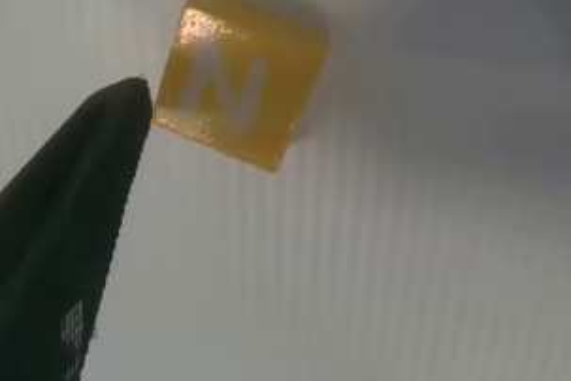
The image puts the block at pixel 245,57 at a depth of 12 cm.
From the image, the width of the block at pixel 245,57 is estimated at 3 cm.
